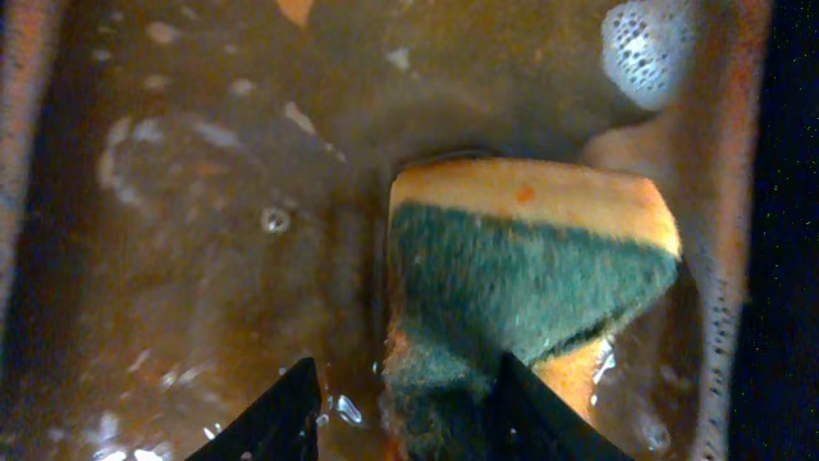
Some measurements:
Would you need to slide right to line up with the green-faced yellow sponge? (Y/N)
Y
What's the camera depth reading for the green-faced yellow sponge in centimetres?
8 centimetres
Tell me whether the green-faced yellow sponge is above or below the gripper axis in the wrist view, and how far. [centimetres]
3 centimetres up
